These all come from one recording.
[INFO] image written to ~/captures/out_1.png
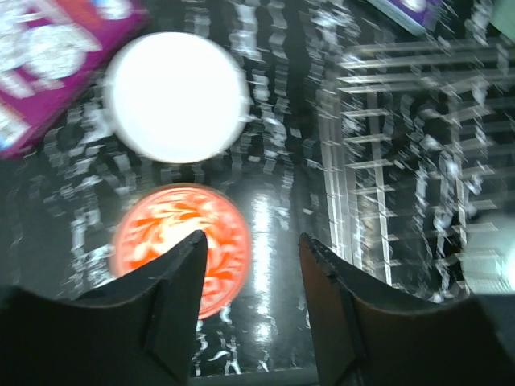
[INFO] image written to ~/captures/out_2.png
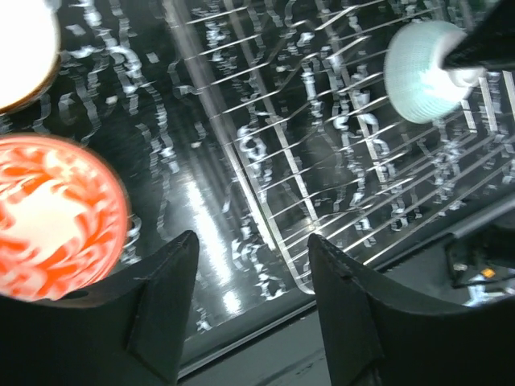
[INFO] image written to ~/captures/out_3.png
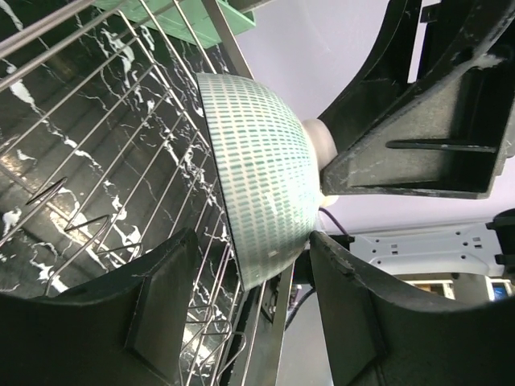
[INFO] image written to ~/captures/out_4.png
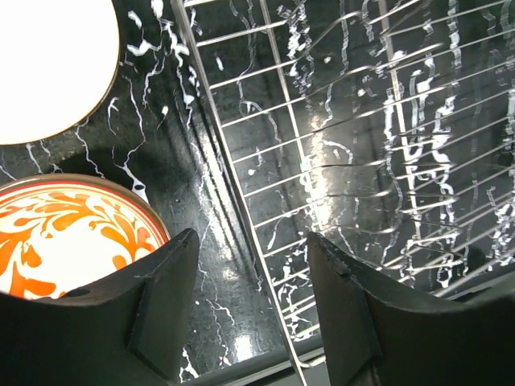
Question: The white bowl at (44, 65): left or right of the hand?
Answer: Left

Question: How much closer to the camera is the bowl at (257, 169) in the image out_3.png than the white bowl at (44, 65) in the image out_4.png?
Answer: 0.041 m

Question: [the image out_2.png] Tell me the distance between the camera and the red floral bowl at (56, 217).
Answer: 0.244 m

